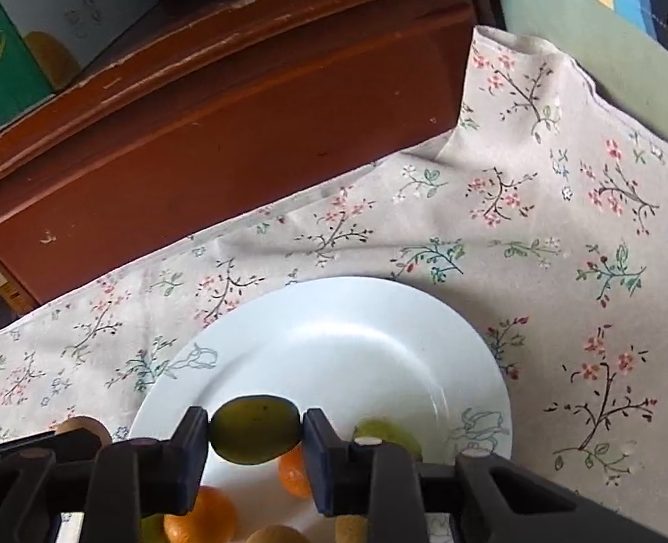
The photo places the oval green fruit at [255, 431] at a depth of 5.2 inches.
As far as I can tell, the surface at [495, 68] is 11.0 inches from the camera.
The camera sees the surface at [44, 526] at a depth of 2.6 inches.
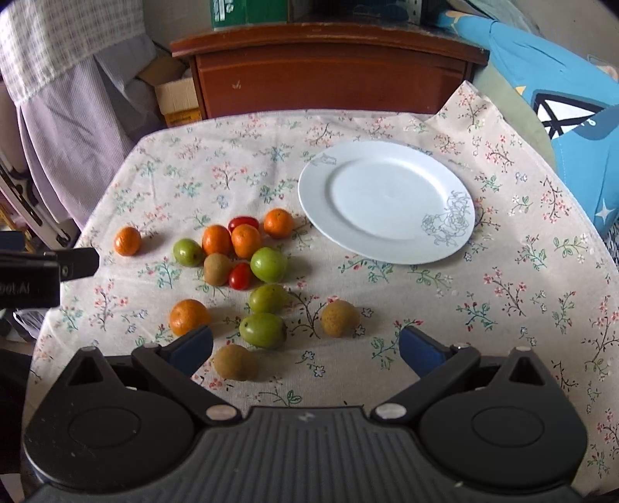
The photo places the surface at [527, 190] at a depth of 10.7 inches.
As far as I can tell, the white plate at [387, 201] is 12.3 inches from the camera.
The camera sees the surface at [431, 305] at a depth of 9.3 inches.
